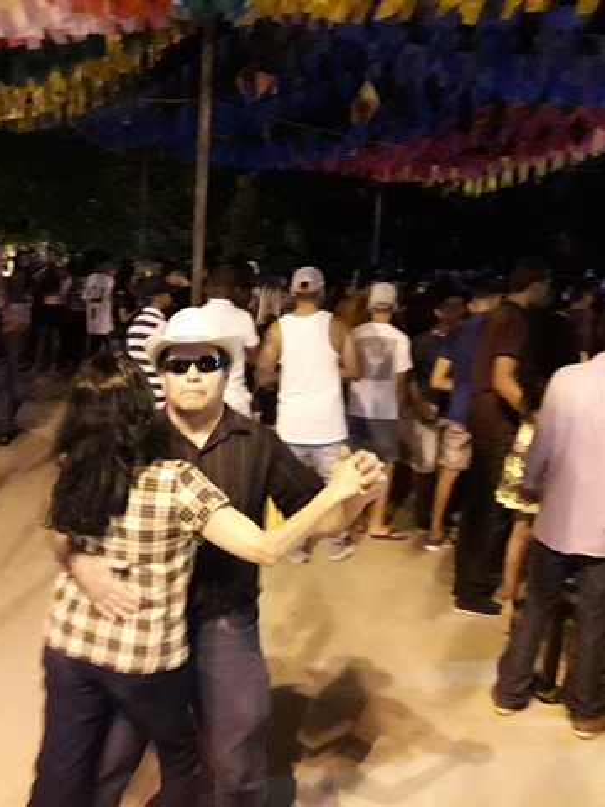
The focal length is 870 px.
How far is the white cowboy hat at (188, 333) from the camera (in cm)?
222.7
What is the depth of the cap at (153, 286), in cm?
565.0
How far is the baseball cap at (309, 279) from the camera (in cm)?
507.0
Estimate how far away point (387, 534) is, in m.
5.655
